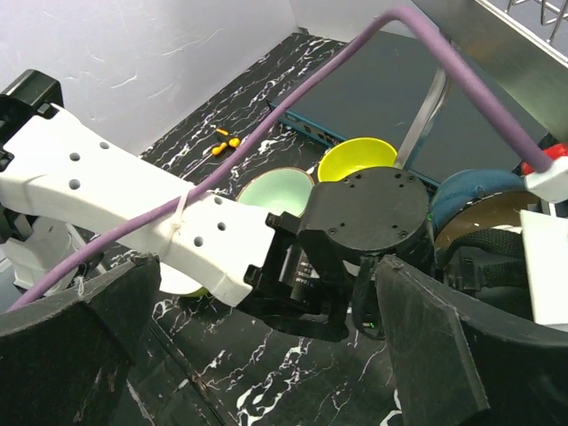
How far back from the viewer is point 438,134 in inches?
22.80

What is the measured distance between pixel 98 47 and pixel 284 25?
18.96 inches

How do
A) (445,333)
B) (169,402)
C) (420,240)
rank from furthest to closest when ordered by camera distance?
1. (169,402)
2. (420,240)
3. (445,333)

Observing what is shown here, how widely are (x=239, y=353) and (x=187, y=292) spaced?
0.354ft

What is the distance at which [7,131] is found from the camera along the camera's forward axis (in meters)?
0.240

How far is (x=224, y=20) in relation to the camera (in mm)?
872

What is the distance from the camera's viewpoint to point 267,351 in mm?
488

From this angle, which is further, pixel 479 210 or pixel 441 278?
pixel 479 210

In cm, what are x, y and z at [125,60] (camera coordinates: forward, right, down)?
(75.6, -31.1, -29.9)

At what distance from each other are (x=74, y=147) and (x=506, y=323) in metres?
0.255

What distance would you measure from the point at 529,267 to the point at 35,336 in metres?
0.182

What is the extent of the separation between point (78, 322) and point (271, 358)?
0.424 m

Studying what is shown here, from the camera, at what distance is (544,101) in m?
0.173

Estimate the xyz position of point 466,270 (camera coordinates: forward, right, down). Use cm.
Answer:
(22.6, 10.8, 3.4)

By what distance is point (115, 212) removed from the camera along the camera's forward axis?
24.3 centimetres

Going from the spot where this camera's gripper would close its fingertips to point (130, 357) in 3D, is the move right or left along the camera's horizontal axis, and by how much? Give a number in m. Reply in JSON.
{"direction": "left", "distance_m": 0.041}

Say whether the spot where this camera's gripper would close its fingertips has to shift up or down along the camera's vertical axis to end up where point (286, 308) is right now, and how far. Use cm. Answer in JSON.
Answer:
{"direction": "down", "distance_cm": 4.7}

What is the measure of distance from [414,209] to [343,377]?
318mm

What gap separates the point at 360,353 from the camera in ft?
1.489

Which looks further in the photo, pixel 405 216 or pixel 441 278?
pixel 441 278

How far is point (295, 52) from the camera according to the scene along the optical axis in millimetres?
937

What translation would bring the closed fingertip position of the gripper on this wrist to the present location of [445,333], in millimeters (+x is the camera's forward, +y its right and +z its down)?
(-63, 44, 8)

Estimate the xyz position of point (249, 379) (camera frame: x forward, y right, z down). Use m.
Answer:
(0.473, -0.042, 0.206)

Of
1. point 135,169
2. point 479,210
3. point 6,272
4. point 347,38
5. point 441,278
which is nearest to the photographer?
point 441,278

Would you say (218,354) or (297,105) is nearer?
(218,354)

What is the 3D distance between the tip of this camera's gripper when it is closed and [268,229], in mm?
125

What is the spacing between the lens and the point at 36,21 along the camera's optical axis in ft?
2.073
